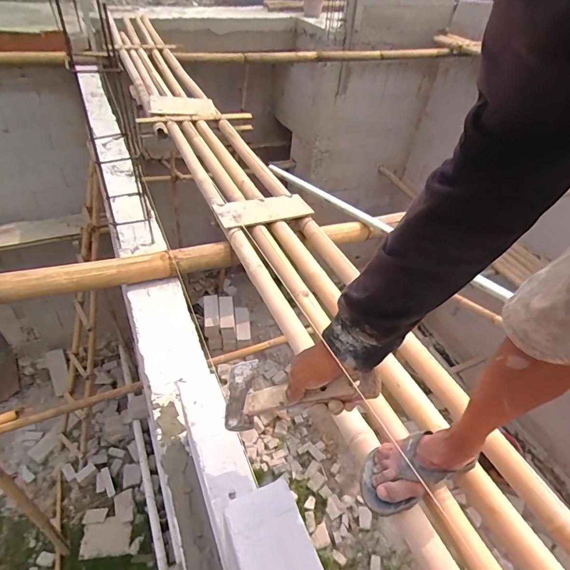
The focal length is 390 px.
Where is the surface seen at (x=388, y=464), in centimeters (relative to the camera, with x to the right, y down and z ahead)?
(18.9, 32.7, 70.8)

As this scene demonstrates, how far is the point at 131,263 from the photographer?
3.775 feet

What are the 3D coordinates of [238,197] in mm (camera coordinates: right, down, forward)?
(-178, -338, 1502)

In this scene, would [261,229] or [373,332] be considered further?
[261,229]

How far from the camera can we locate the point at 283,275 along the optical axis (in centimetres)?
113.9

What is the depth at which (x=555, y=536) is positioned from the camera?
716 mm

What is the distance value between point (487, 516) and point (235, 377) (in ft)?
1.799

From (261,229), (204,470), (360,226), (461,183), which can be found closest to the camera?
(461,183)

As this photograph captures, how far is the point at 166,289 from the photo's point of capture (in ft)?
3.936

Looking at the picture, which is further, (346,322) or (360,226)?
(360,226)

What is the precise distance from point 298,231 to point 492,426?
87.2cm

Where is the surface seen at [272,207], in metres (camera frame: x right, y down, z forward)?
(-0.043, -0.275, 1.373)

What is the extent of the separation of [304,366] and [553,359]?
31.5 cm

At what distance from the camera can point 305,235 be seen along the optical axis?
1.355 m

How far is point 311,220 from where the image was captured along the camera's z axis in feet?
4.483

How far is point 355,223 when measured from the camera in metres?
1.516

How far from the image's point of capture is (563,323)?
1.454ft

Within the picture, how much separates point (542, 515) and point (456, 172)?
0.737m

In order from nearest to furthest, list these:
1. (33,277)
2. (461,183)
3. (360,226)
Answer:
(461,183) < (33,277) < (360,226)

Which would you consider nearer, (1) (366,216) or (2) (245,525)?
(2) (245,525)

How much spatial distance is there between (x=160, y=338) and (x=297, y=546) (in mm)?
775

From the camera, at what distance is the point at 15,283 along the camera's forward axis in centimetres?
102.5

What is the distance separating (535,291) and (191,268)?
96.3 centimetres
